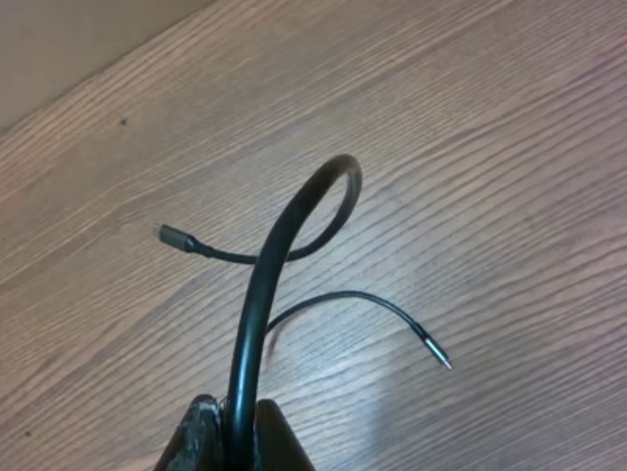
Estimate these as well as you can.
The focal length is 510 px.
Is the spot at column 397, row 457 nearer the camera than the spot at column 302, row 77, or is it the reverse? The spot at column 397, row 457.
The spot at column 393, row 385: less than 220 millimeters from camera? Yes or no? No.
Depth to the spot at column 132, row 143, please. Approximately 497 millimeters.
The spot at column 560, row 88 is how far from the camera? Approximately 456 millimeters.
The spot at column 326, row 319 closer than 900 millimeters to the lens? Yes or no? Yes.
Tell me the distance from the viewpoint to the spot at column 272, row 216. Approximately 462 millimeters.
